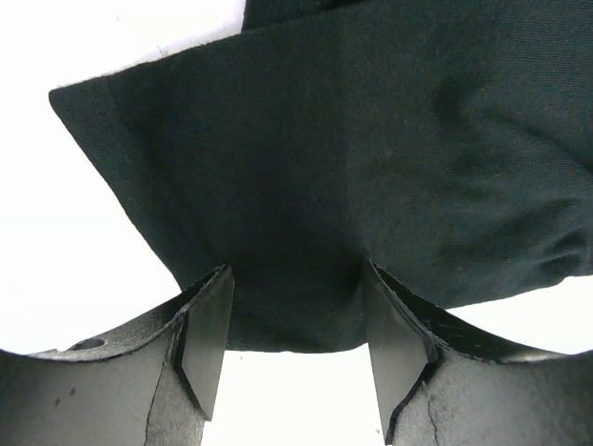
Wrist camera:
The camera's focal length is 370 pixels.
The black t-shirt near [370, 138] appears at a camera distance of 12 cm.
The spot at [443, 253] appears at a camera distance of 15 cm.
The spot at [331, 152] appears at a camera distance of 12 cm.
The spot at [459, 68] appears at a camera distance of 11 cm.
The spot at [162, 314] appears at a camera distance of 9 cm.
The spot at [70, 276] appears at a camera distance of 15 cm.
